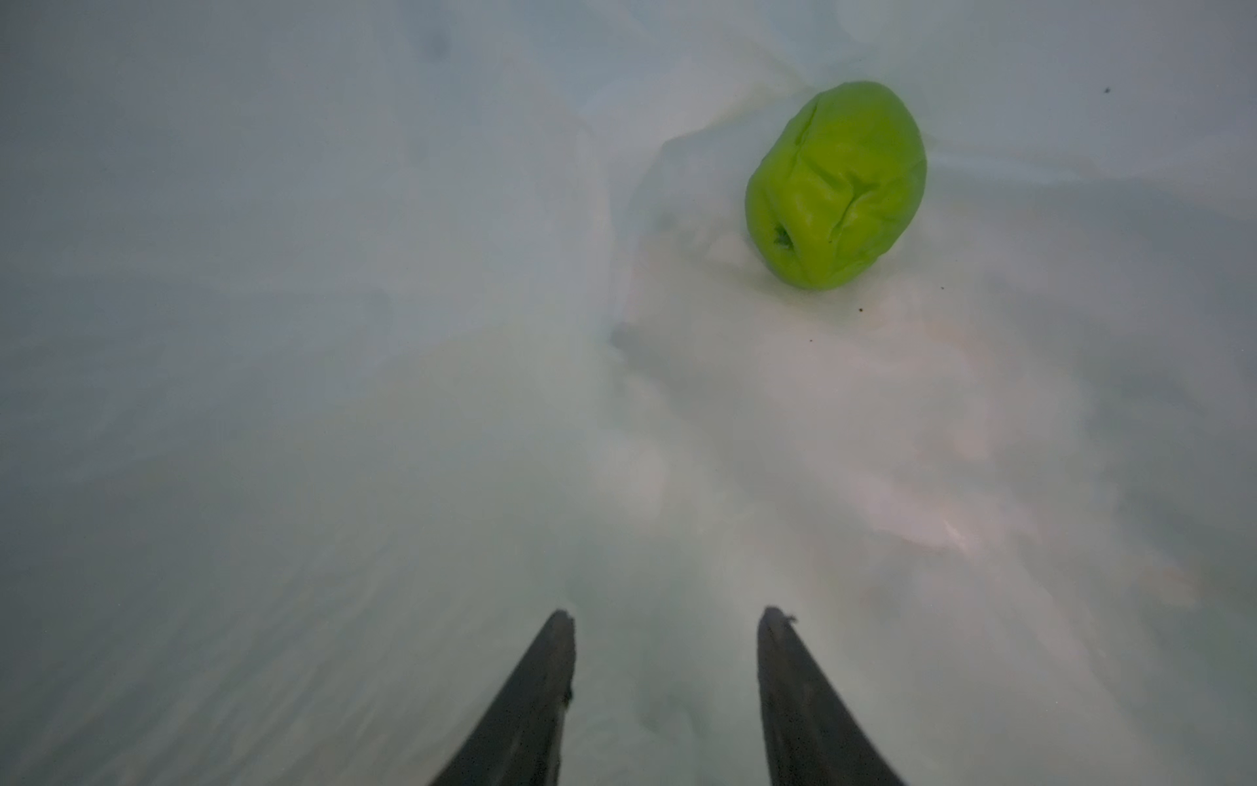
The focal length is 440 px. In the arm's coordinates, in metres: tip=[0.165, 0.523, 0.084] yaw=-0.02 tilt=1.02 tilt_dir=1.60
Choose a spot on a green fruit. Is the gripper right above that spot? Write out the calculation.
Green fruit: at (835, 187)
Spot straight below the gripper: (673, 644)
Error right in the picture ~ 0.068 m
Error up in the picture ~ 0.142 m
Picture right, in the arm's axes = (cos(yaw), sin(yaw)) = (cos(-0.02), sin(-0.02)) = (1.000, -0.020)
Picture up, in the arm's axes = (-sin(yaw), cos(yaw)) = (0.020, 1.000)
Move = error right * picture right + error up * picture up = 0.068 * (1.000, -0.020) + 0.142 * (0.020, 1.000) = (0.071, 0.141) m
New position = tip + move = (0.165, 0.523) + (0.071, 0.141) = (0.236, 0.664) m
Distance to move = sqrt(0.071**2 + 0.141**2) = 0.158 m
Lined up (within 0.02 m)? 0.158 >= 0.02, so no
